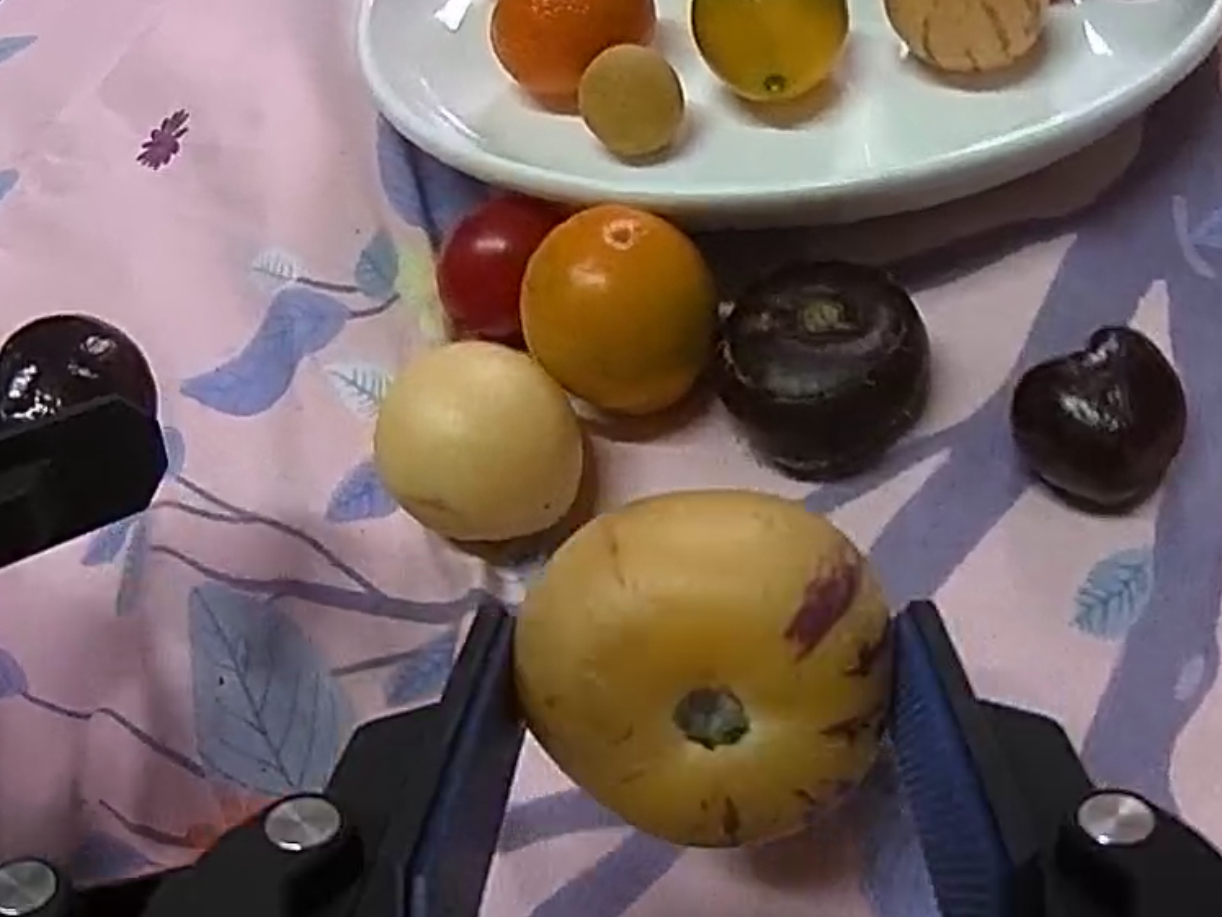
1. Would the yellow melon-like fruit located at (x=708, y=662) need a longer hook than the red tomato located at (x=490, y=263) to pull it in to the camera?
no
2. If the pale yellow fruit located at (x=481, y=440) and the dark brown fruit located at (x=822, y=362) exchange spots in this image, where does the pale yellow fruit located at (x=481, y=440) sit relative to the dark brown fruit located at (x=822, y=362), left or right?
right
3. With one ping from a sonar on the camera, would it pick up the echo off the pale yellow fruit located at (x=481, y=440) after the one off the yellow melon-like fruit located at (x=708, y=662)?
yes
4. Would a robot be mistaken if it reported that the dark plum located at (x=1097, y=414) appears left of the yellow melon-like fruit located at (x=708, y=662) in the camera image?
yes
5. If the arm must stay on the far side of the dark plum located at (x=1097, y=414) from the pale yellow fruit located at (x=481, y=440), which side of the dark plum located at (x=1097, y=414) should it be on, left or right?
right
